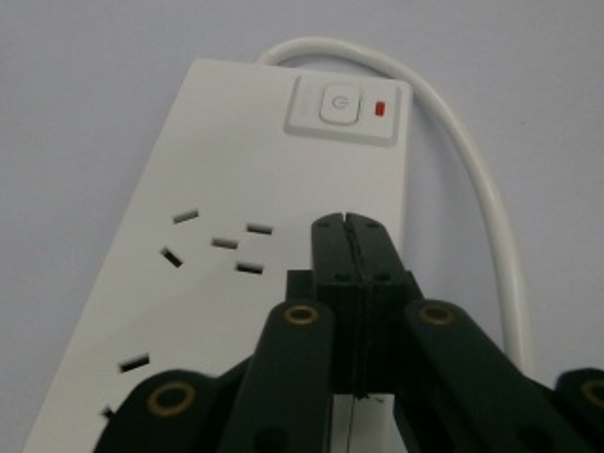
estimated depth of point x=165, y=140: 0.141 m.
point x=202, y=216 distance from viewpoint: 0.126 m.
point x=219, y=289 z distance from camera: 0.115 m.
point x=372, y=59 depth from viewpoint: 0.185 m.
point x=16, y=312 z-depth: 0.139 m.
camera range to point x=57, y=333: 0.135 m.
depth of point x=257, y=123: 0.143 m.
